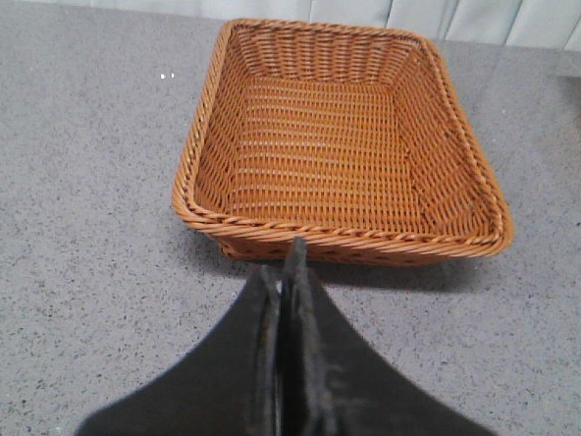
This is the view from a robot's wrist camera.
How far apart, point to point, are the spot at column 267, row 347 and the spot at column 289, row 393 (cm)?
0.9
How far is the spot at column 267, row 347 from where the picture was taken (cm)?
8.5
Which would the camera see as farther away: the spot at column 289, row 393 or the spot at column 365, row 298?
spot at column 365, row 298
